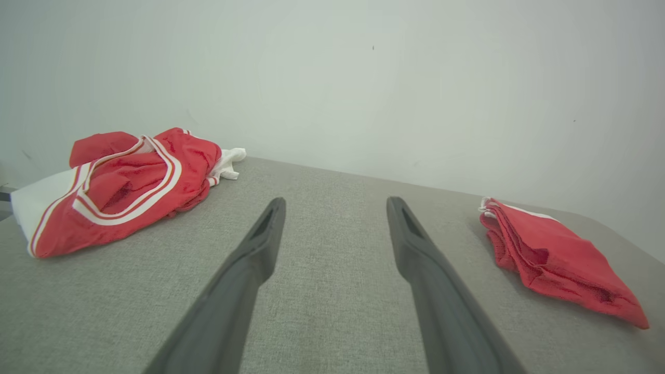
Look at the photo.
Distance (point (217, 19), the folded garment at (558, 262)) ... 727 millimetres.
point (263, 102) range from camera ... 611 millimetres.
viewer distance to point (54, 77) ... 571 millimetres.
nearer of point (602, 75) and the folded garment at (558, 262) ... The folded garment at (558, 262).
estimated depth of the crumpled garment at (119, 187) ... 263 millimetres.
depth at point (94, 16) ... 519 millimetres.
depth of point (386, 184) ... 489 millimetres.
